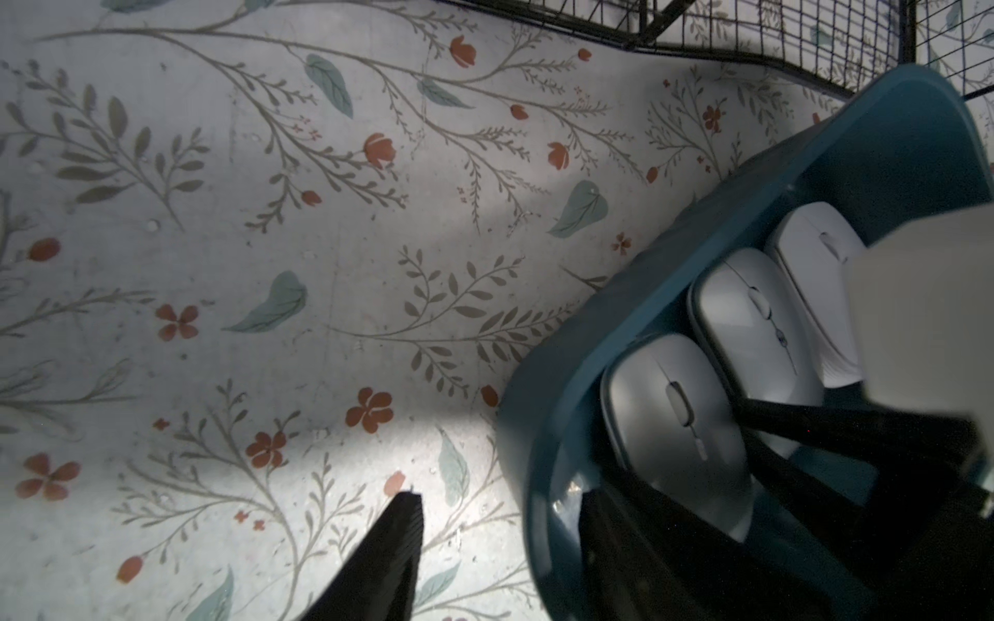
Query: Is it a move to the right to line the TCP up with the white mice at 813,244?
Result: yes
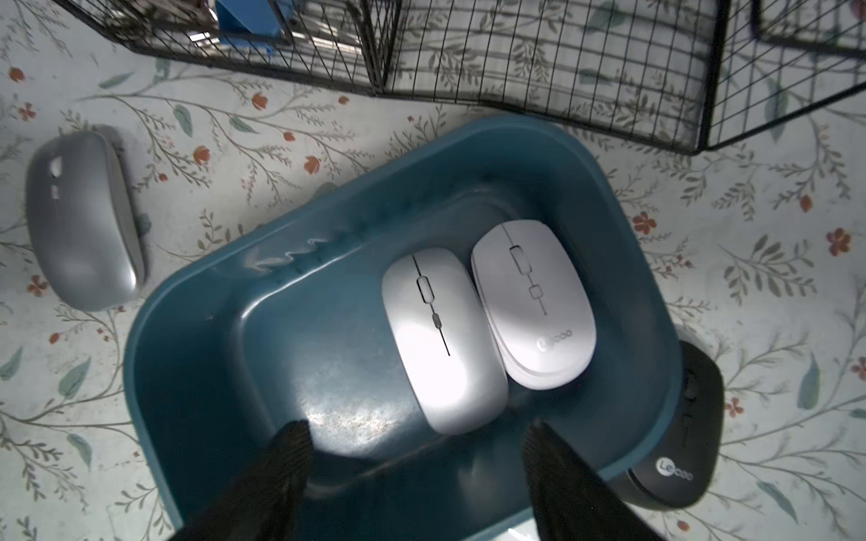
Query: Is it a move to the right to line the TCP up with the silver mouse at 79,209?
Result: no
